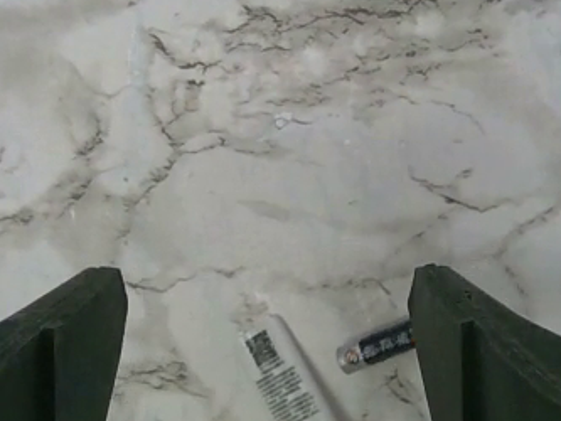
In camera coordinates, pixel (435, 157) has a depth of 21.6 cm.
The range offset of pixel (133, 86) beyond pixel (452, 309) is 14.3 cm.
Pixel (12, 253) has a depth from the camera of 29.2 cm.
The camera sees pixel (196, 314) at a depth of 25.9 cm.
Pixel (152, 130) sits 25.6 cm from the camera.
